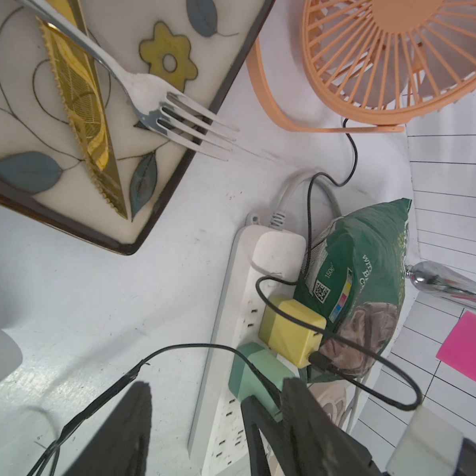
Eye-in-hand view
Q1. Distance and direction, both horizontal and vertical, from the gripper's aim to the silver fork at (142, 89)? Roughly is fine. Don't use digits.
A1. Left three centimetres, up nine centimetres

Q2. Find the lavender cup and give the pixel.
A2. Can't see any lavender cup

